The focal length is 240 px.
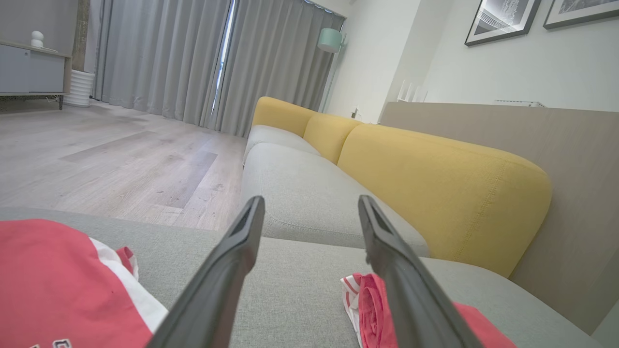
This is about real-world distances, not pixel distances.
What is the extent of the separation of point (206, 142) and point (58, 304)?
8.367 ft

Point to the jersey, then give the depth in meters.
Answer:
[48, 280], 0.179 meters

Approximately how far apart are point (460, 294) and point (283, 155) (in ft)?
3.128

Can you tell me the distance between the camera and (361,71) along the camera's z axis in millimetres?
2408

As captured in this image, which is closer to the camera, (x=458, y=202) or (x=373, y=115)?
(x=458, y=202)

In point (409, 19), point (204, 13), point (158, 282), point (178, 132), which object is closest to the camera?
point (158, 282)

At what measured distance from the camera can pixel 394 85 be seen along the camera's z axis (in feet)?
6.052

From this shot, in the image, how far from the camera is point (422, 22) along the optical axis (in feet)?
5.711

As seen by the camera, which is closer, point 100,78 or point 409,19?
point 409,19

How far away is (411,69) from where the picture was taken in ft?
6.001

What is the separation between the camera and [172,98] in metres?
3.103

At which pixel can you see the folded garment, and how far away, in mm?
[372, 309], 252 mm

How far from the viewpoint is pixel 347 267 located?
391 millimetres

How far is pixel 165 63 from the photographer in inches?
116.41

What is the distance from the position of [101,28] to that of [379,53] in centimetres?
323.7

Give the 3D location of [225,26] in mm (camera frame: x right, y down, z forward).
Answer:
(-1089, -2052, 2997)

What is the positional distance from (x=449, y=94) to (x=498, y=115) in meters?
0.740

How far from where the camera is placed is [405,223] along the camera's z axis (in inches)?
32.86

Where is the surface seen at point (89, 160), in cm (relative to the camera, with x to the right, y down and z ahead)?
(-124.8, -14.2, 129.4)
